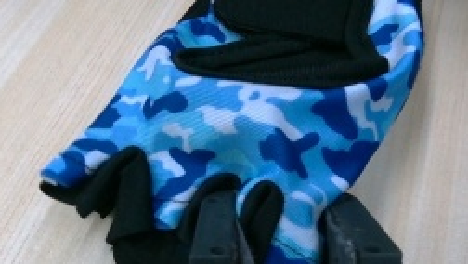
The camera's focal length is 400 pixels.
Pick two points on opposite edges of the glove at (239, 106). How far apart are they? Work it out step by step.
Actual size ≈ 6.4 cm
Endpoints: (138, 61), (365, 164)
Size in the image = √((365 - 138)² + (164 - 61)²) = 249 px
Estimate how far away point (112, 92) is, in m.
0.151
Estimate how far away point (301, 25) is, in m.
0.101
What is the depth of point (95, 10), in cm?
17.4
